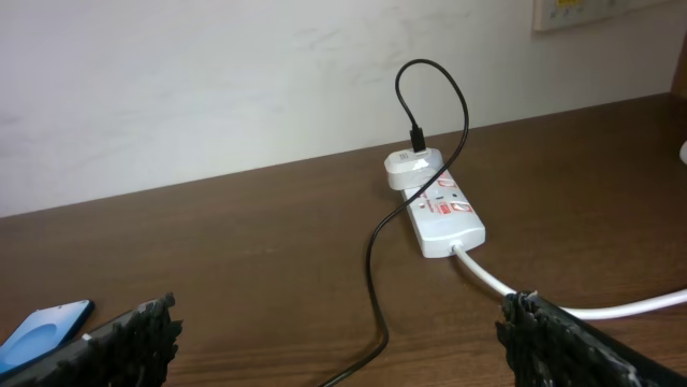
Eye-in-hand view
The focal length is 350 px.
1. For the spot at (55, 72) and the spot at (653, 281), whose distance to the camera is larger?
The spot at (55, 72).
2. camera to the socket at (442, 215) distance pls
Approx. 14.3 inches.
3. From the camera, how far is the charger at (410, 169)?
Approx. 16.2 inches.
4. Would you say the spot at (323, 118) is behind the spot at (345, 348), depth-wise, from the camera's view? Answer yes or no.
Yes.
